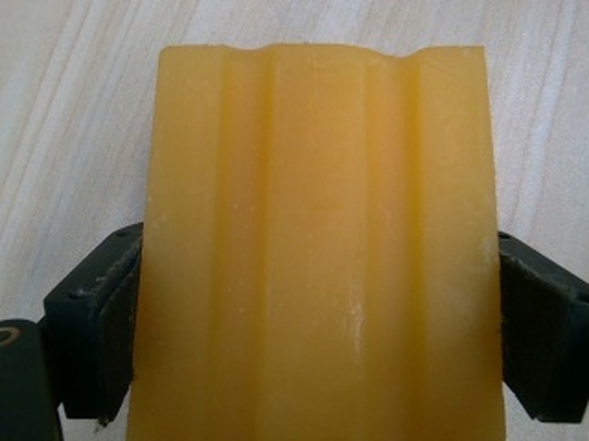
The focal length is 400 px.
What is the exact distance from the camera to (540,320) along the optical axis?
71 mm

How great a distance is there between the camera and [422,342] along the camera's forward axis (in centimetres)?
7.6

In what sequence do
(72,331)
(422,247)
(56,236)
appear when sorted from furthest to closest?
(56,236) → (422,247) → (72,331)

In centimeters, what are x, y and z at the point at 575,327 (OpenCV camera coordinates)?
(4.4, 1.7, 6.6)

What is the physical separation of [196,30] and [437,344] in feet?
0.354

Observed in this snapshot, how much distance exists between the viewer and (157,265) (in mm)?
73

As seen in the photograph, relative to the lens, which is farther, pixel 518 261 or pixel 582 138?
pixel 582 138

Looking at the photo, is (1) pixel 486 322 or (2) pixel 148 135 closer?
(1) pixel 486 322

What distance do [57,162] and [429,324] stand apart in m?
0.107

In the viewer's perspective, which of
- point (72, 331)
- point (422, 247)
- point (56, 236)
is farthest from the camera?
point (56, 236)

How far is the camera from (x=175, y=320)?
71 mm

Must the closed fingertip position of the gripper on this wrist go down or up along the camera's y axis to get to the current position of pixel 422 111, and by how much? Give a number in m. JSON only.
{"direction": "up", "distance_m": 0.030}

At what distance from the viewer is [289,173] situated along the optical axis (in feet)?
0.280

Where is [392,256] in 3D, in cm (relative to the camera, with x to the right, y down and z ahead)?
(1.8, 0.7, 7.5)

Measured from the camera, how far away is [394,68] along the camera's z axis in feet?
0.296

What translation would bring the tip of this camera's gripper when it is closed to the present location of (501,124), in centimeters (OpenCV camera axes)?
(5.5, -3.4, 0.2)

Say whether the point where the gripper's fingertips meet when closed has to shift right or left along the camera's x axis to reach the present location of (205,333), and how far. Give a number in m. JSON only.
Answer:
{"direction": "left", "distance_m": 0.019}

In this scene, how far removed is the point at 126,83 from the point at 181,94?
1.62 inches

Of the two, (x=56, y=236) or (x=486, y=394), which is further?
(x=56, y=236)

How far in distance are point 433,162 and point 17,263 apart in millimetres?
113

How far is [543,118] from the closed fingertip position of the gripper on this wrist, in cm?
7.5

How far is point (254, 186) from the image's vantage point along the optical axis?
7.7cm

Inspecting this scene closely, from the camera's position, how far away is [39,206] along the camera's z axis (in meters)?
0.110

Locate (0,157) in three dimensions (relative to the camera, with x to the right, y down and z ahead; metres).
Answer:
(-0.087, -0.019, 0.112)

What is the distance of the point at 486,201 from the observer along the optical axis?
8.2cm

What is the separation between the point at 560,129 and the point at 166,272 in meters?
0.112

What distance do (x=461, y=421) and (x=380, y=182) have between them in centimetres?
4.7
